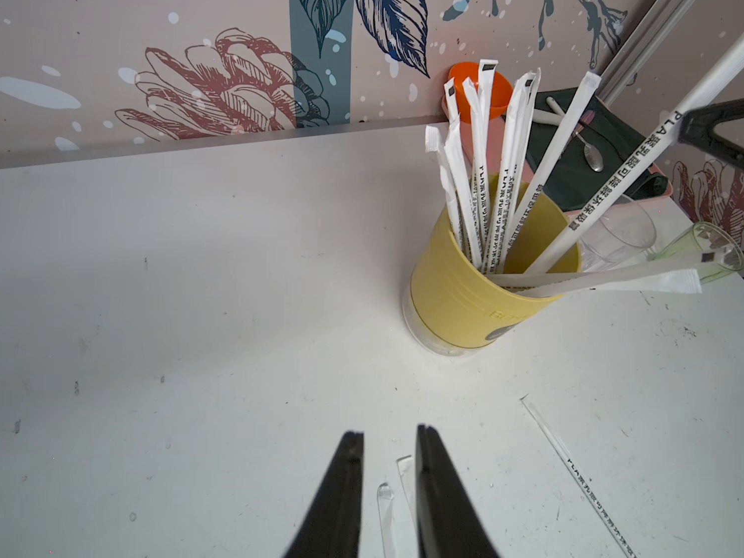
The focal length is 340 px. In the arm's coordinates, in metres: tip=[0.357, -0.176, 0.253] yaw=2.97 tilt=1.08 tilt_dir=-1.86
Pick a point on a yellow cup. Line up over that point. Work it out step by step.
Yellow cup: pixel (462, 296)
Going straight down, the gripper lands at: (329, 479)
Gap right in the image ≈ 0.083 m
Gap up in the image ≈ 0.110 m
Image right, in the arm's axes = (cos(yaw), sin(yaw)) = (cos(2.97), sin(2.97)) = (-0.985, 0.171)
Image up, in the arm's axes = (-sin(yaw), cos(yaw)) = (-0.171, -0.985)
Move = gap right × image right + gap up × image up = 0.083 × (-0.985, 0.171) + 0.110 × (-0.171, -0.985) = (-0.101, -0.094) m
Goal = tip + move = (0.357, -0.176) + (-0.101, -0.094) = (0.256, -0.270) m
Distance to move = √((-0.101)² + (-0.094)²) = 0.138 m
Lined up to begin with (within 0.02 m)? 0.138 ≥ 0.02, so no
